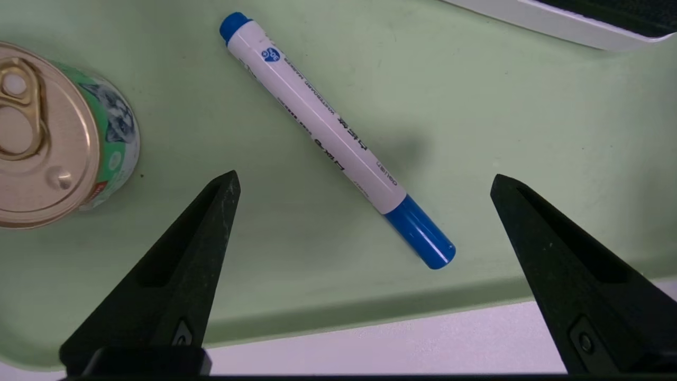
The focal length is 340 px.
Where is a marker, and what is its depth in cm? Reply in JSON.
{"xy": [317, 116], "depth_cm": 14.5}
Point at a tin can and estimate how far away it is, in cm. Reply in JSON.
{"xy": [48, 138], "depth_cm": 12.4}
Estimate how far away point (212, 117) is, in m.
0.158
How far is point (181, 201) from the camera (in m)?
0.164
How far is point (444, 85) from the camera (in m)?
0.161
